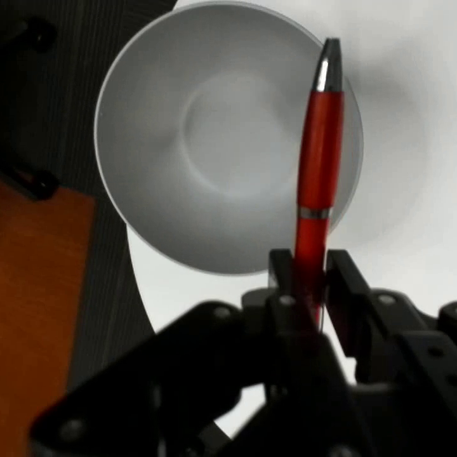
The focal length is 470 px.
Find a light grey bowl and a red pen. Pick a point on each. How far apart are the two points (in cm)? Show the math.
Light grey bowl: pixel (201, 108), depth ≈ 35.0 cm
Red pen: pixel (319, 159), depth ≈ 14.7 cm
Difference in the image plane ≈ 8.3 cm
Depth difference = 35.0 − 14.7 = 20.3 cm
Straight-line distance = √(difference in the image plane² + depth difference²) = √(8.3² + 20.3²) = 21.9 cm
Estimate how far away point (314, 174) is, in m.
0.148
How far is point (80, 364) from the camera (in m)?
1.424
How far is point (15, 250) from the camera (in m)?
1.320
